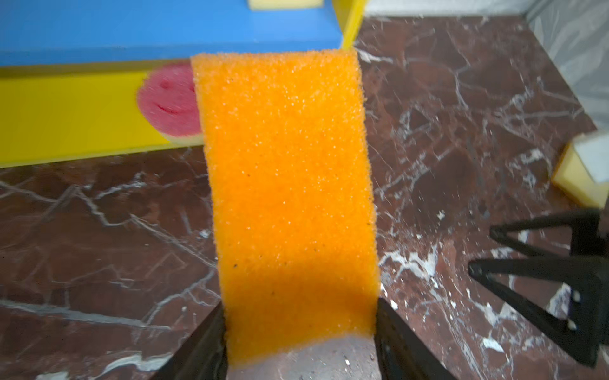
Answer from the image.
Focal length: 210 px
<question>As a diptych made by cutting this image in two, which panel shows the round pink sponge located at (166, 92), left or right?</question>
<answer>Left</answer>
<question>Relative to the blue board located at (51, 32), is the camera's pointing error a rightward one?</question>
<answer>Yes</answer>
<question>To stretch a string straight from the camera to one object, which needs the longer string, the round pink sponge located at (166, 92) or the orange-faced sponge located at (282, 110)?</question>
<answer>The round pink sponge</answer>
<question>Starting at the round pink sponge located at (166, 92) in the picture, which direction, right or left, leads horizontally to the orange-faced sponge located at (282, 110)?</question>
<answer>Right</answer>
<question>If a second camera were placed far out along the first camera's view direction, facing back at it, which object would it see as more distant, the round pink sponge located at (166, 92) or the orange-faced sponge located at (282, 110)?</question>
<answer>The orange-faced sponge</answer>
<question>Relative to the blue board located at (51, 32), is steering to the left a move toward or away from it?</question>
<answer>Toward</answer>
